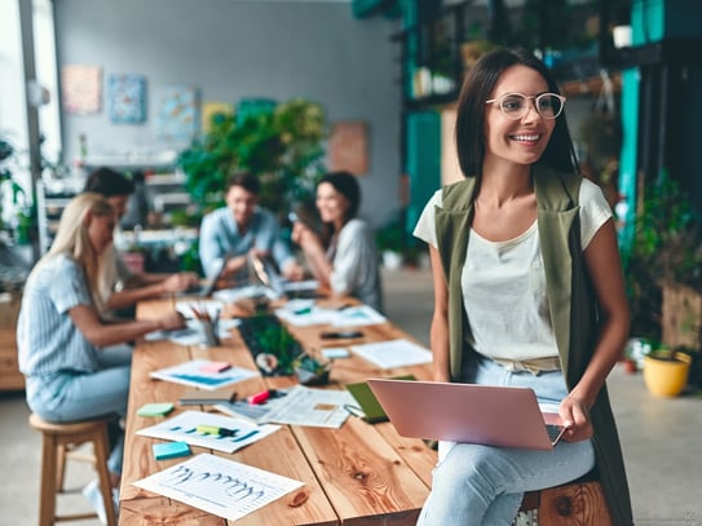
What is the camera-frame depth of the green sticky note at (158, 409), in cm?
213.7
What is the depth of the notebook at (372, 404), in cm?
213.7
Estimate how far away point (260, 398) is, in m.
2.199
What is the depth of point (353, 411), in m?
2.111
